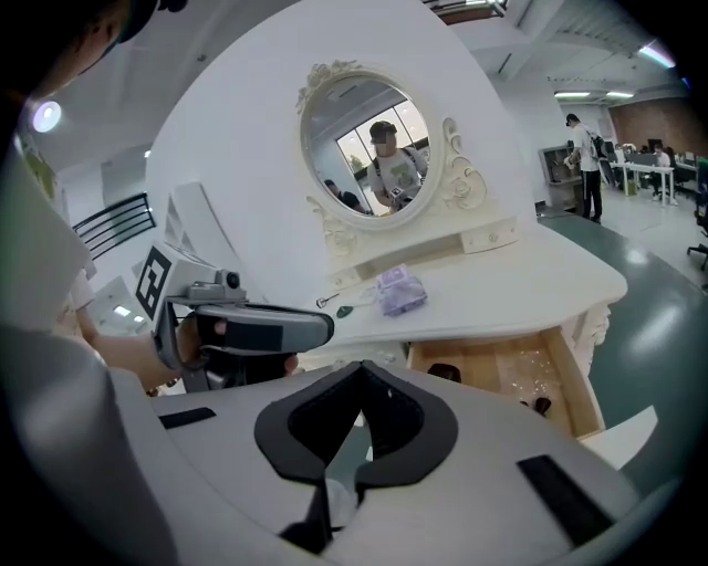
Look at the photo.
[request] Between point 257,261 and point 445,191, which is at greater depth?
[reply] Point 257,261
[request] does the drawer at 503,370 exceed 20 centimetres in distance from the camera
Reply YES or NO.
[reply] YES
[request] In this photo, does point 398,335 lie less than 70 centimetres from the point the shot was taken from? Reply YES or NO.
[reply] YES
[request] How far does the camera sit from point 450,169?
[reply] About 43.7 centimetres
